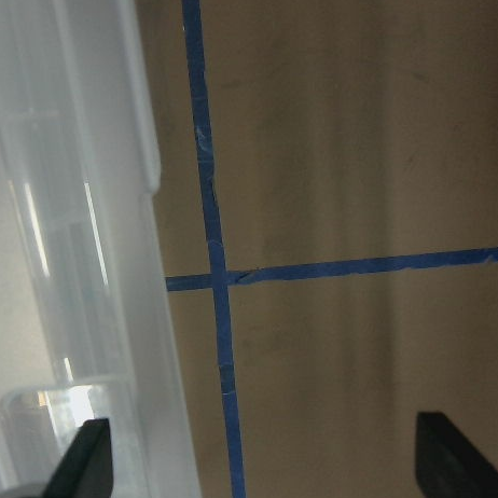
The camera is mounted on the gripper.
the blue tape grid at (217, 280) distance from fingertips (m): 0.170
